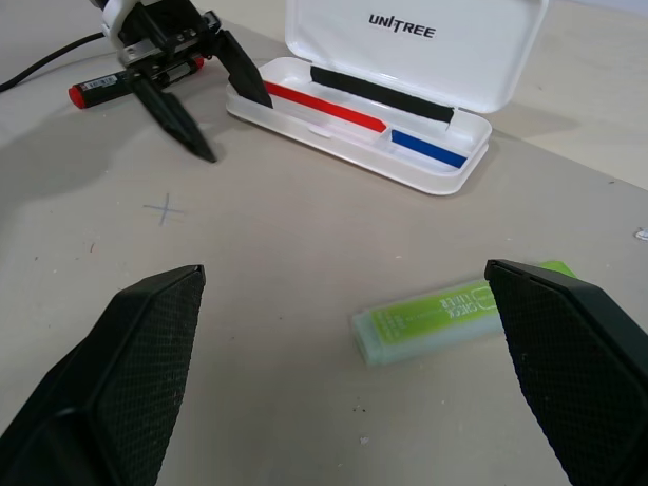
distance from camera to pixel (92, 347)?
Approximately 2.4 inches.
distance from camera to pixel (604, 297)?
Approximately 2.9 inches.
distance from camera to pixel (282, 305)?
Approximately 8.6 inches.
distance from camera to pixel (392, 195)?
Approximately 11.3 inches.
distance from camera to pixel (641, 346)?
Approximately 2.5 inches.
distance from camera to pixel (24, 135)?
Approximately 13.2 inches.
